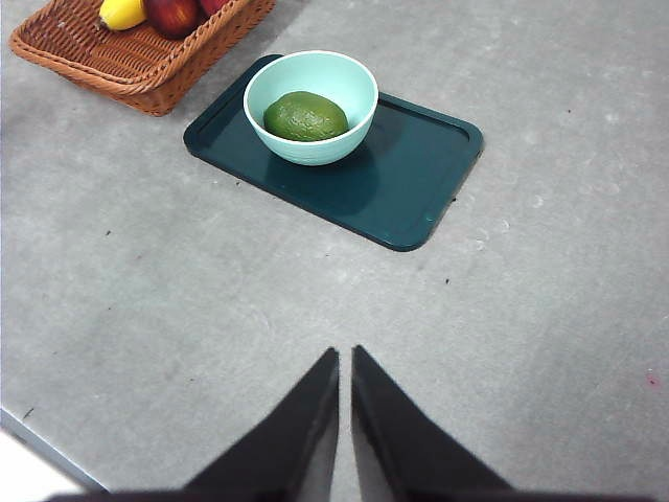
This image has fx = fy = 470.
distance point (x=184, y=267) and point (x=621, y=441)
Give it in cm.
About 35.1 cm
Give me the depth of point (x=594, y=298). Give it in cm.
About 37.3 cm
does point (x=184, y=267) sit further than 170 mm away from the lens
Yes
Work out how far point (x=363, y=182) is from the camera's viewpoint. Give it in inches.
About 17.3 in
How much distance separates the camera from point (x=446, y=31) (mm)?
About 555 mm
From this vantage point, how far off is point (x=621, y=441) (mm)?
About 318 mm
